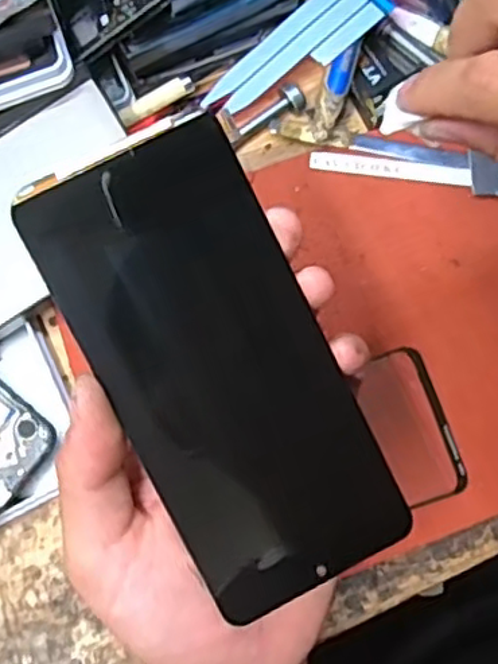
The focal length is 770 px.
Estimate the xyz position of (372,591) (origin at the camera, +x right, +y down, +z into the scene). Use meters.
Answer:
(0.057, 0.118, 0.364)

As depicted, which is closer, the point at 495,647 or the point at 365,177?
the point at 365,177

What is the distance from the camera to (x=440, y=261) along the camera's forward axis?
391mm

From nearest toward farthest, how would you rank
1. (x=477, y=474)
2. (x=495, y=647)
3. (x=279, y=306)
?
(x=279, y=306)
(x=477, y=474)
(x=495, y=647)

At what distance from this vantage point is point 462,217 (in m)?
0.394

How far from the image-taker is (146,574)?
25.4 cm

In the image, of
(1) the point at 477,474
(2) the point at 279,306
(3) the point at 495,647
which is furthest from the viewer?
(3) the point at 495,647

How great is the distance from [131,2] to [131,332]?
7.77 inches

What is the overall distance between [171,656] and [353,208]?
23.4 cm

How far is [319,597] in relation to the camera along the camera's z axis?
0.286 m

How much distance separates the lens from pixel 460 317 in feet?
1.259

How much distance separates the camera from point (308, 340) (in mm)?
254

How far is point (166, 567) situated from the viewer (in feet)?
0.841

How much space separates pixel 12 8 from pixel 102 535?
0.733 ft

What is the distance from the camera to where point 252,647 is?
0.898ft

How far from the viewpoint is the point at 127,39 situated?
1.259ft

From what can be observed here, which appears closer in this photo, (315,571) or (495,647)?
(315,571)

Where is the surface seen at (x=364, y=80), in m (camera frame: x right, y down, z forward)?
(0.063, -0.138, 0.410)

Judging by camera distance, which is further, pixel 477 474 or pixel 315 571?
pixel 477 474

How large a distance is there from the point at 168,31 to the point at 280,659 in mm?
292

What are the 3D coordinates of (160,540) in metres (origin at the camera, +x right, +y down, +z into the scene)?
(-0.029, 0.067, 0.257)

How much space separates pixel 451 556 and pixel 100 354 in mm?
209

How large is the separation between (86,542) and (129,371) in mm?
56
